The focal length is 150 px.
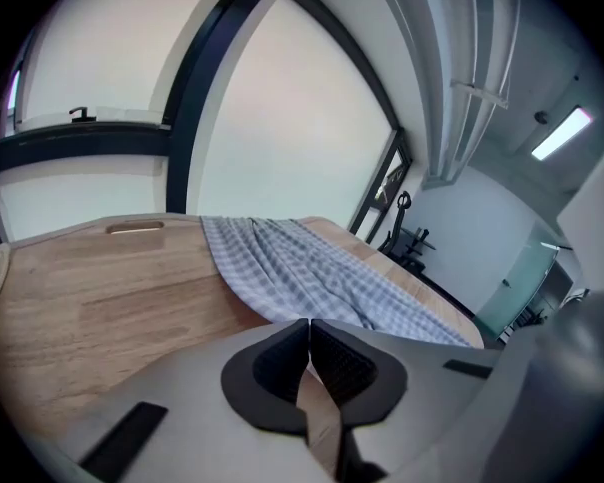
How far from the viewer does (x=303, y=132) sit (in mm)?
749

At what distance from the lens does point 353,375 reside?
0.06 m

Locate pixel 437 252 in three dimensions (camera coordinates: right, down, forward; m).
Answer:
(2.661, 0.202, 2.346)

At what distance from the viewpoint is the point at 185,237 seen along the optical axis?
0.24 meters

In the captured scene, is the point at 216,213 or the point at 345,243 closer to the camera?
the point at 345,243

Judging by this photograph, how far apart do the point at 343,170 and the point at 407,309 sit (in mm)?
1168

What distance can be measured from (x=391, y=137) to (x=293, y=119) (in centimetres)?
130.1

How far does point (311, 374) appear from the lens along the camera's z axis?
133mm

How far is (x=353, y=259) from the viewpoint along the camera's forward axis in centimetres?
40.6

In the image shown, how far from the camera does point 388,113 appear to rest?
1051mm

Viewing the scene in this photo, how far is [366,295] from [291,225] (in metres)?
0.29

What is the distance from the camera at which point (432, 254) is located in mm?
2410

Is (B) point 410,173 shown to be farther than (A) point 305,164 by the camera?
Yes

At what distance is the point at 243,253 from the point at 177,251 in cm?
11.1

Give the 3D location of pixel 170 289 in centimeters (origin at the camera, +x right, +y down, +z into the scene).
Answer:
(-16.3, 5.8, 14.9)

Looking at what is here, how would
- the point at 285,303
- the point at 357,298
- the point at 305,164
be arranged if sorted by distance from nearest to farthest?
the point at 285,303, the point at 357,298, the point at 305,164

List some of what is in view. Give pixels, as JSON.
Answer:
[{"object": "dim tan strip", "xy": [320, 423]}]

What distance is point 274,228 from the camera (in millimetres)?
382
